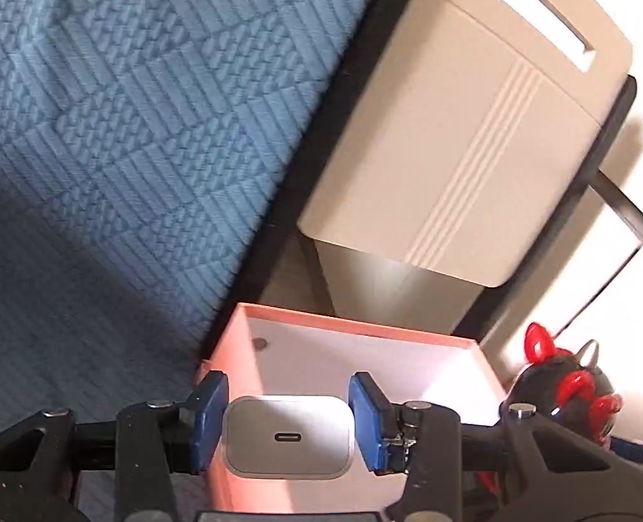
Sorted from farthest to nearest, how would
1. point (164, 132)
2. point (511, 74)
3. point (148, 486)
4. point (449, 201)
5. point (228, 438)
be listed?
point (449, 201) > point (511, 74) > point (164, 132) > point (228, 438) > point (148, 486)

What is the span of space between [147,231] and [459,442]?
369 millimetres

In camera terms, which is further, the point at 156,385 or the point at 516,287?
the point at 516,287

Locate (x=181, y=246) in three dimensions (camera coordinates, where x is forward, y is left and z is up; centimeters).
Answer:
(41.8, 12.5, 1.4)

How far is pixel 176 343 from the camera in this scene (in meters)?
0.472

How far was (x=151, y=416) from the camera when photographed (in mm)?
93

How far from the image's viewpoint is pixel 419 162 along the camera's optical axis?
1.447ft

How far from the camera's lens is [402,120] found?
0.408m

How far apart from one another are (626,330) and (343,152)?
48.1 centimetres

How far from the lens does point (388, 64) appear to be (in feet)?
1.220

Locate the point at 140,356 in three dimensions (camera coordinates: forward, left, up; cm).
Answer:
(46.0, 18.6, -9.8)

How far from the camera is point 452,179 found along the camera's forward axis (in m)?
0.466

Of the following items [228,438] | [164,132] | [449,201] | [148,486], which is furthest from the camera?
[449,201]

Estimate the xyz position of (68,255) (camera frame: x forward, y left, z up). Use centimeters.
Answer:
(39.9, 23.4, 0.7)

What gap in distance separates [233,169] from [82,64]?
15.1 cm

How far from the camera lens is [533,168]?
1.637 feet

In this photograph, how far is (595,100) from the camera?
47.7 centimetres

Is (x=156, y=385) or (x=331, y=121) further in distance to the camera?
(x=156, y=385)

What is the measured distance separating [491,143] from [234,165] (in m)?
0.260

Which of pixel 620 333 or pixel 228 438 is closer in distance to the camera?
pixel 228 438

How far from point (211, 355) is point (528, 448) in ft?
1.443

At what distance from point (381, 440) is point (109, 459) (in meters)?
0.060

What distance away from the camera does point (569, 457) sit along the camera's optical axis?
78 millimetres
